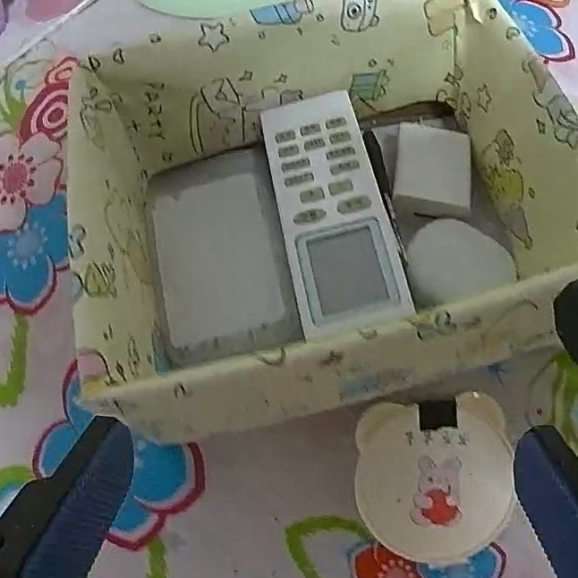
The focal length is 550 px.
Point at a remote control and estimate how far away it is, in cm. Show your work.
Position in the image: (341, 242)
Edges: (281, 226), (383, 201)
Size in the image = sqrt((383 - 281)^2 + (226 - 201)^2) = 105 px
Actual size ≈ 4.4 cm
Distance from the camera = focal length * actual size / size in the image = 550 * 4.4 / 105 = 23.0 cm
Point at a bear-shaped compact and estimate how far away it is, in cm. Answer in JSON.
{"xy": [436, 497], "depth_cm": 22.2}
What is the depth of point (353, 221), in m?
0.224
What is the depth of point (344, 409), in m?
0.246
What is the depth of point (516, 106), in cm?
22.3
